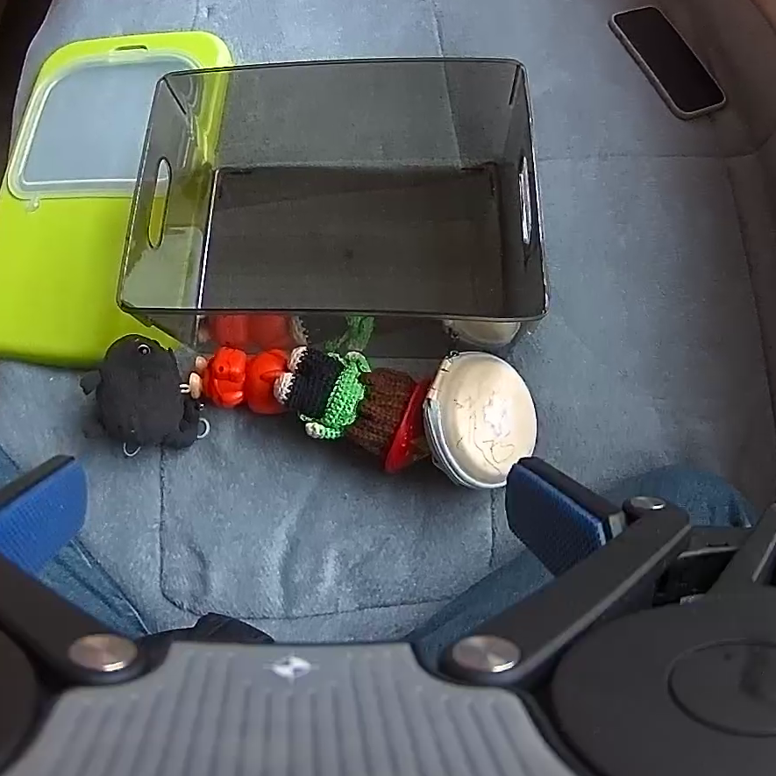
Suppose you trimmed away the right half of the picture. Would most of the dark plush toy remain?
Yes.
To tow the dark plush toy closer to the centre of the photo, which side of it should the rope be tied to, left or right?
Right.
